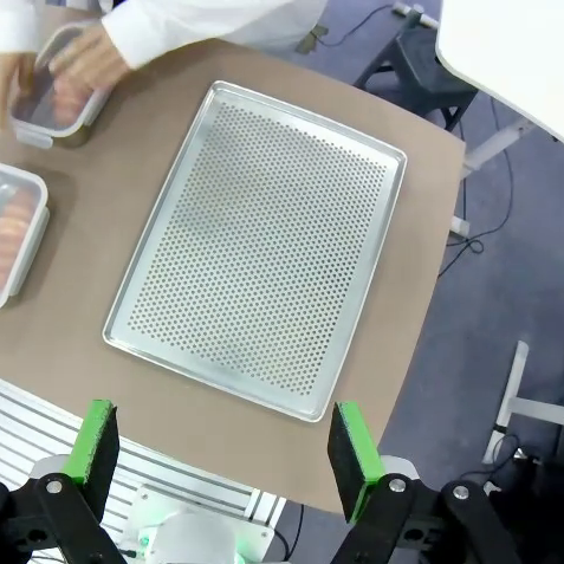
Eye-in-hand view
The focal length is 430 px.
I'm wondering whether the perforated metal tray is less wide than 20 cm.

no

